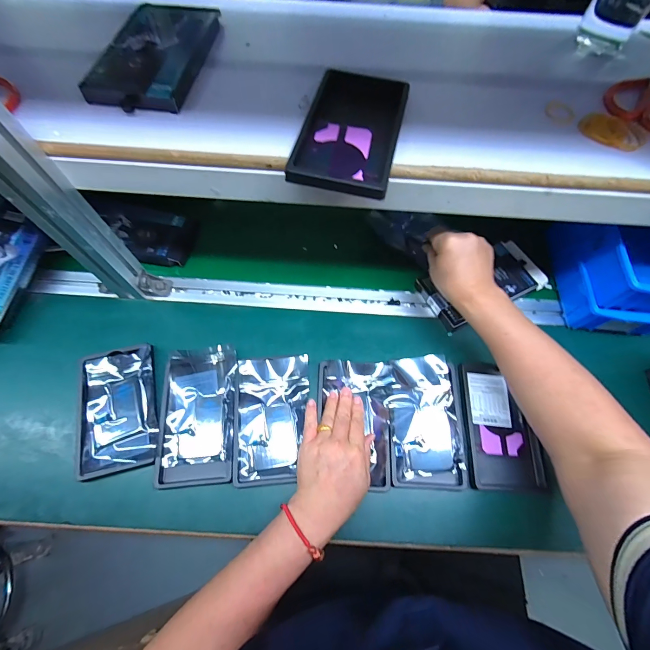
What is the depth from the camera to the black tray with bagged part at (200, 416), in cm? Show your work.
Edges: (198, 350), (193, 486)
Actual span across the line of sight ~ 17.6 cm
Span in pixels = sqrt((198 - 193)**2 + (486 - 350)**2) = 136 px
Focal length ~ 330 px
Depth = focal length * actual span / span in pixels = 330 * 17.6 / 136 = 42.7 cm
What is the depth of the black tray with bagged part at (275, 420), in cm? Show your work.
Edges: (274, 358), (269, 484)
Actual span across the line of sight ~ 16.6 cm
Span in pixels = sqrt((274 - 269)**2 + (484 - 358)**2) = 126 px
Depth = focal length * actual span / span in pixels = 330 * 16.6 / 126 = 43.5 cm
